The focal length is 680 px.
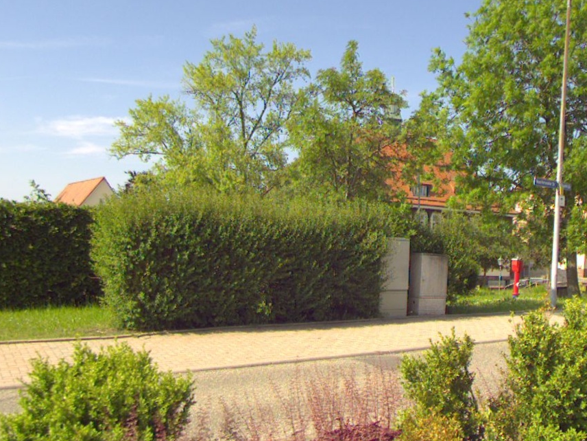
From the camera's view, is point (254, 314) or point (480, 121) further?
point (480, 121)

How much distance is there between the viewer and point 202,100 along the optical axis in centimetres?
4733

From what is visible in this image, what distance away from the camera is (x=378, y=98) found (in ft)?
44.1

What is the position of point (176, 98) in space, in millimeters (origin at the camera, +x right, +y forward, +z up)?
(-7545, 43927, 7550)

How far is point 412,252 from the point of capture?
44.7 ft

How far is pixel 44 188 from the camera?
14.3 meters

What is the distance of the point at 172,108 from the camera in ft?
146

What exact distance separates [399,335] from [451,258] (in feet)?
12.1

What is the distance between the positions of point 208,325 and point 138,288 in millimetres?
1288

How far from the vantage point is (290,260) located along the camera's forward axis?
1165cm

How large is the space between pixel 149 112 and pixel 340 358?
39246mm

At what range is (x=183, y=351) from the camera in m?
8.95

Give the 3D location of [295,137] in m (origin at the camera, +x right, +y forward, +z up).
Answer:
(0.04, 13.63, 1.59)

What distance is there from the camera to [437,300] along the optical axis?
13.8 metres

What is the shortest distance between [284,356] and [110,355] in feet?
7.40

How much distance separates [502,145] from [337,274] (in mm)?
12806

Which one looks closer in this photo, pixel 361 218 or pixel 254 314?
pixel 254 314

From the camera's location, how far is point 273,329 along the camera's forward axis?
10.8m

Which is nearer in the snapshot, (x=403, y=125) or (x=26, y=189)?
(x=403, y=125)

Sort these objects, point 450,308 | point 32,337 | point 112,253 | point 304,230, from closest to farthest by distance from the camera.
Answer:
point 32,337 → point 112,253 → point 304,230 → point 450,308

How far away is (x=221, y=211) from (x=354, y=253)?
2810 millimetres

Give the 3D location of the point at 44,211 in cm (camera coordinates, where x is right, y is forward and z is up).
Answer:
(-508, 1388, 18)

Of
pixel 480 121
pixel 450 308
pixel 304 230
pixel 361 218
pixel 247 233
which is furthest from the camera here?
pixel 480 121
